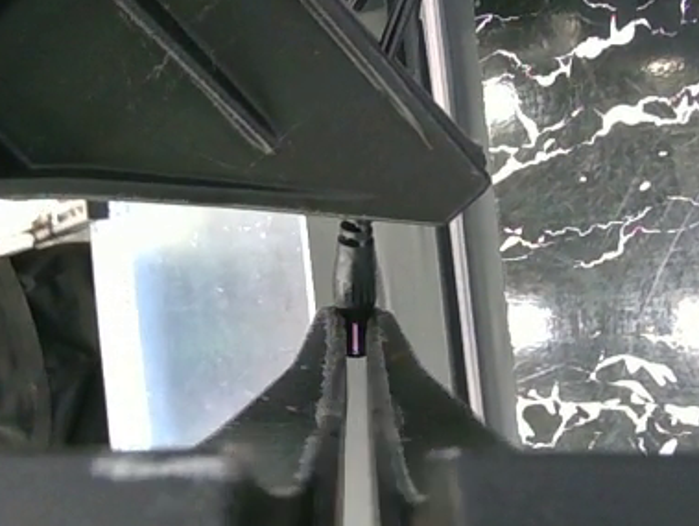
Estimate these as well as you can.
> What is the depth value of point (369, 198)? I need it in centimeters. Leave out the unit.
11.7
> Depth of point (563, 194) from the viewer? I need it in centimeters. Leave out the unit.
32.5
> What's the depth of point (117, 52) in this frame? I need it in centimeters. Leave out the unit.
10.7
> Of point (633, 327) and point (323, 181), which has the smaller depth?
point (323, 181)
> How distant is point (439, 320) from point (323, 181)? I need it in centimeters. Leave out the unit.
29.0
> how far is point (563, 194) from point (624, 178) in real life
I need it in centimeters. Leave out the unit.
3.2
